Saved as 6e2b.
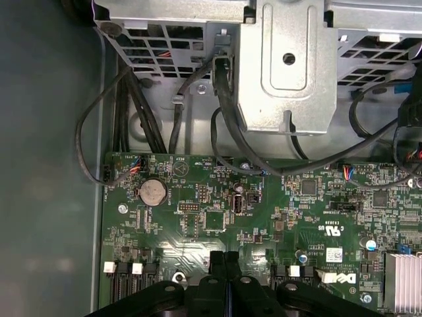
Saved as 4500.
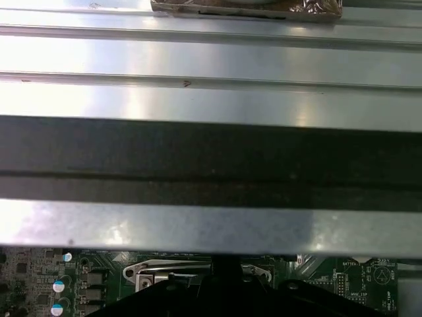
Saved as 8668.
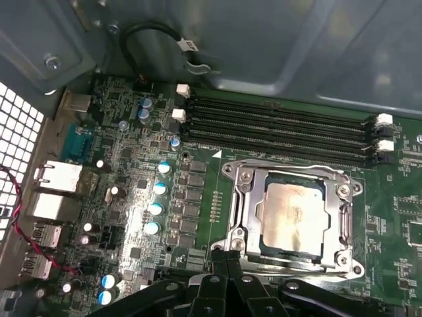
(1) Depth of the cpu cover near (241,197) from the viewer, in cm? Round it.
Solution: The picture puts the cpu cover near (241,197) at a depth of 18 cm.
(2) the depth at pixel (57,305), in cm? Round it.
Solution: Pixel (57,305) is at a depth of 16 cm.
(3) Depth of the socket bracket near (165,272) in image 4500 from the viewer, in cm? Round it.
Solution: Measured from the camera, the socket bracket near (165,272) in image 4500 is 18 cm away.
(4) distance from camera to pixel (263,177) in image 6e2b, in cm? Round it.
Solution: Looking through the camera, pixel (263,177) in image 6e2b is about 21 cm away.
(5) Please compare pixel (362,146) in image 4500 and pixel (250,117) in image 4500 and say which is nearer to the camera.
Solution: Checking pixel (362,146) in image 4500 against pixel (250,117) in image 4500, the one with less depth is pixel (362,146) in image 4500.
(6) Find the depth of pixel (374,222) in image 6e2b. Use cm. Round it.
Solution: Seen from the camera, pixel (374,222) in image 6e2b lies at a depth of 21 cm.
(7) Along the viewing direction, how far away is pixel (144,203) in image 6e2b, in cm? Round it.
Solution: Seen from the camera, pixel (144,203) in image 6e2b lies at a depth of 20 cm.
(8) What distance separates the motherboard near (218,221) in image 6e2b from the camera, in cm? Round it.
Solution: The range from the camera to the motherboard near (218,221) in image 6e2b is 21 cm.
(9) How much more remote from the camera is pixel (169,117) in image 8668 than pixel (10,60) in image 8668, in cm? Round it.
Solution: The depth of pixel (169,117) in image 8668 exceeds that of pixel (10,60) in image 8668 by 8 cm.
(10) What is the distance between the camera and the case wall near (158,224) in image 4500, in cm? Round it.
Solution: Looking through the camera, the case wall near (158,224) in image 4500 is about 4 cm away.
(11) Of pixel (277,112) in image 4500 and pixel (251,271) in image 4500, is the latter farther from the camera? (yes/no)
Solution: no
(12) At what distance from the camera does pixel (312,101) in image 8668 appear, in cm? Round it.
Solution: Pixel (312,101) in image 8668 lies at roughly 21 cm from the camera.
